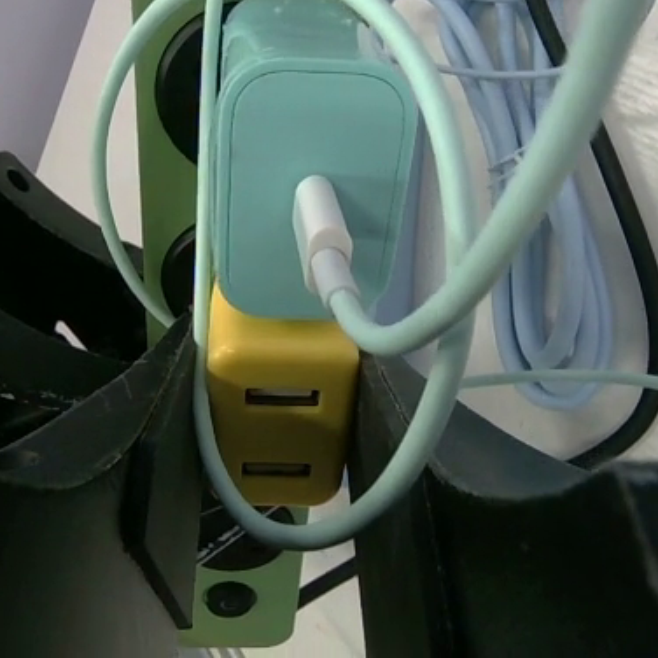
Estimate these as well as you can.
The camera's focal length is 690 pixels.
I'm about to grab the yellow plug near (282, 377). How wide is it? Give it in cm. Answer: 2.4 cm, roughly.
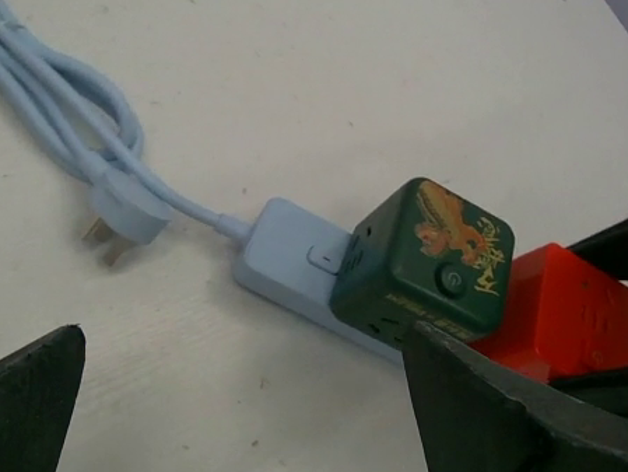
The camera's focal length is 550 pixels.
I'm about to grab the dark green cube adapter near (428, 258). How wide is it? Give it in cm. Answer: 7.5 cm, roughly.
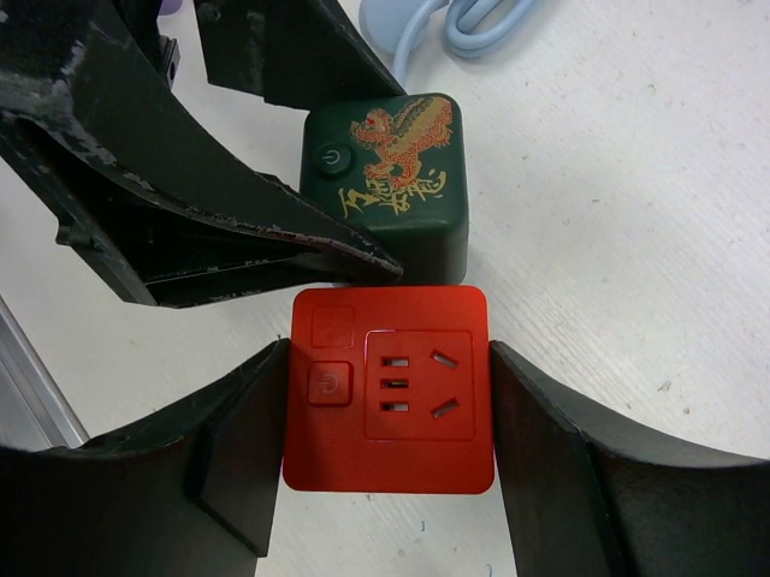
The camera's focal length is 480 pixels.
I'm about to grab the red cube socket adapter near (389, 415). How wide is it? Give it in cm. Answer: 5.7 cm, roughly.
